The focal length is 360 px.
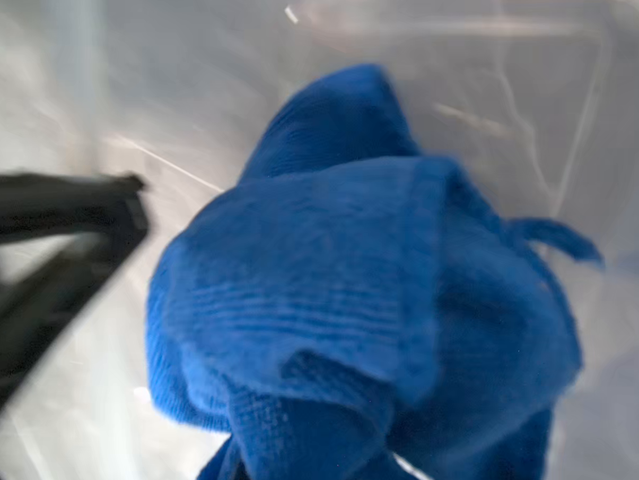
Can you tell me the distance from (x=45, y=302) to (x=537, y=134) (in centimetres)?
14.1

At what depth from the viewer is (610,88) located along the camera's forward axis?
106 millimetres

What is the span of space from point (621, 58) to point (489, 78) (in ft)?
0.100

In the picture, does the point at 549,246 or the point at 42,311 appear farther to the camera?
the point at 549,246

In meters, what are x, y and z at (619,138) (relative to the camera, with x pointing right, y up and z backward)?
(0.081, 0.027, -0.109)

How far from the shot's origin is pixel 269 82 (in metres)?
0.133

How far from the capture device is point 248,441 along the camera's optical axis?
2.47 inches

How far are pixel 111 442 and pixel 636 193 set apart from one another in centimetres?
29.1

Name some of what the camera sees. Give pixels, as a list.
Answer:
- blue cloth (357, 285)

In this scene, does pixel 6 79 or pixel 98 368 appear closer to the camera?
pixel 6 79

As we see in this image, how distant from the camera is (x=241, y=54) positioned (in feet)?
0.437

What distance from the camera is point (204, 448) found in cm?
19.8

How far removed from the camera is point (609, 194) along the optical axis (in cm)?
11.3

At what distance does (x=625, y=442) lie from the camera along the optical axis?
0.427 feet

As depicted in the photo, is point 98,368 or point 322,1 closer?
point 322,1

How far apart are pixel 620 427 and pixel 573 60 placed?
0.107 metres

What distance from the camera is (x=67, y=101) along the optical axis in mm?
167

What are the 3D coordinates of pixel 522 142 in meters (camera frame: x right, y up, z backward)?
(0.060, 0.028, -0.115)
